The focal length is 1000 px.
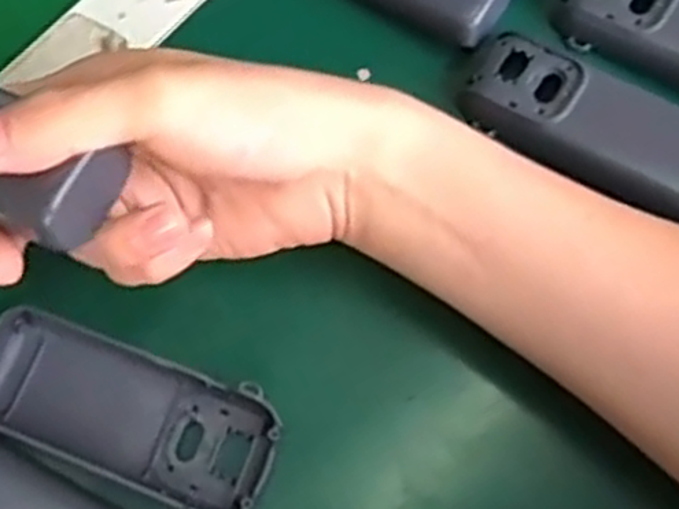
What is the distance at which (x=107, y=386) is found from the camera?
14.10 inches

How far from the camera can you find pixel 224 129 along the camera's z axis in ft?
0.995

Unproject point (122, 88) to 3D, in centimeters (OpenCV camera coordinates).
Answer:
(-6.5, -5.0, 29.4)

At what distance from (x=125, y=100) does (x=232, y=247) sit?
7.4cm

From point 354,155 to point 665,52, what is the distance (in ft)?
0.476

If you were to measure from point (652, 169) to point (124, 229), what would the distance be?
0.193m

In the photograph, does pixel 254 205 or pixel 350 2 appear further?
pixel 350 2

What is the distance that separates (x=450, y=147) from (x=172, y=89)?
94 millimetres

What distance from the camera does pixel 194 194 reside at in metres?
0.345

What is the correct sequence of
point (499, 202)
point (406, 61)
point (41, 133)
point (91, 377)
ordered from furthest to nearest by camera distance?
point (406, 61) > point (91, 377) > point (499, 202) > point (41, 133)

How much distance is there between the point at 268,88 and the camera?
0.309 meters

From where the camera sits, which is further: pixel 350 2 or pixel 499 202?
pixel 350 2

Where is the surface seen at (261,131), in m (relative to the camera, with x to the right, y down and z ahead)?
(-0.024, -0.039, 0.309)

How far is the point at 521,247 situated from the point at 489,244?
10 mm

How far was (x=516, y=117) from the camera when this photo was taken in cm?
38.3

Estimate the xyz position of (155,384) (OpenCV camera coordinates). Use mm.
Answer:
(-66, 46, 359)

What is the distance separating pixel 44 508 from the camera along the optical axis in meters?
0.335

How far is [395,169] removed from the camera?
0.325 metres

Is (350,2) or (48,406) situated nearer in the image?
(48,406)

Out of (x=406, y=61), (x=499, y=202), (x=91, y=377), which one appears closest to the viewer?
(x=499, y=202)

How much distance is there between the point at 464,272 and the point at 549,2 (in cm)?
14.3

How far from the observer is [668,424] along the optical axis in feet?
1.055

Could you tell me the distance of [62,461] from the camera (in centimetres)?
34.4
